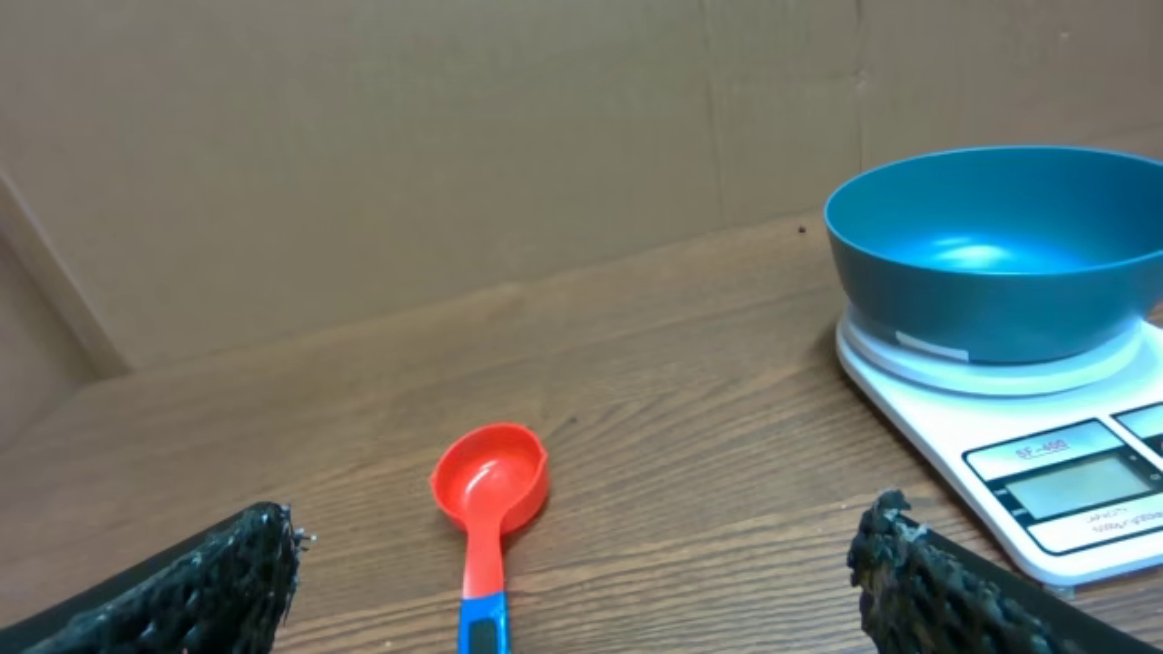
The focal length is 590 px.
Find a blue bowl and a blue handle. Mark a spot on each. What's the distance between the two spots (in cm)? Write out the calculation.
Blue bowl: pixel (1000, 238), depth ≈ 37.3 cm
Blue handle: pixel (482, 609), depth ≈ 26.5 cm
Gap across the image ≈ 36.2 cm
Depth gap = 37.3 − 26.5 = 10.8 cm
Total distance = √(gap across the image² + depth gap²) = √(36.2² + 10.8²) = 37.8 cm
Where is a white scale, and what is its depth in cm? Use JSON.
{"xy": [1040, 433], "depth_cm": 27.4}
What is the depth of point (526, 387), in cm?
44.6
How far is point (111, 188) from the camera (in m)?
0.545
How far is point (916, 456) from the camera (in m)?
0.307
